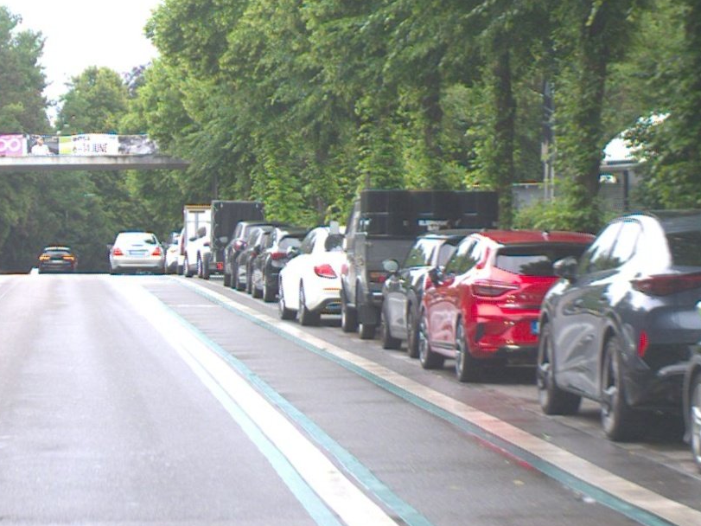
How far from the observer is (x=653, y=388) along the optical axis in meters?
20.1

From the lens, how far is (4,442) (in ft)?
65.8

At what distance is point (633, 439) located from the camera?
20.4 meters

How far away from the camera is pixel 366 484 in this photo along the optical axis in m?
17.3

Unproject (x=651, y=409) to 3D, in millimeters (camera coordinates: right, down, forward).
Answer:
(2032, 983, 20151)

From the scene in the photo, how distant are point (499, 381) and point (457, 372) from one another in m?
1.57

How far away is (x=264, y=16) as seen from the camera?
79763 mm

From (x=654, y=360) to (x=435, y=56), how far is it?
36.9m

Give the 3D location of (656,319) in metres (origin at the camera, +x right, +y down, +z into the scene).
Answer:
(2.05, 0.38, 20.06)

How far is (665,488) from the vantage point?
16936mm

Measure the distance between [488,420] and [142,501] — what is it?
6206 mm

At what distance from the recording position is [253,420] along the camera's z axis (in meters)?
22.4

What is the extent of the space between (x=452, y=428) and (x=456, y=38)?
34.5 metres

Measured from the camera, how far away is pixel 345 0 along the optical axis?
2295 inches

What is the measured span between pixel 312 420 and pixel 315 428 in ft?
3.08

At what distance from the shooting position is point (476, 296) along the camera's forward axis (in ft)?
94.5

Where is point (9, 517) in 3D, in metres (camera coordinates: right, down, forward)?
(-1.79, 1.33, 15.50)
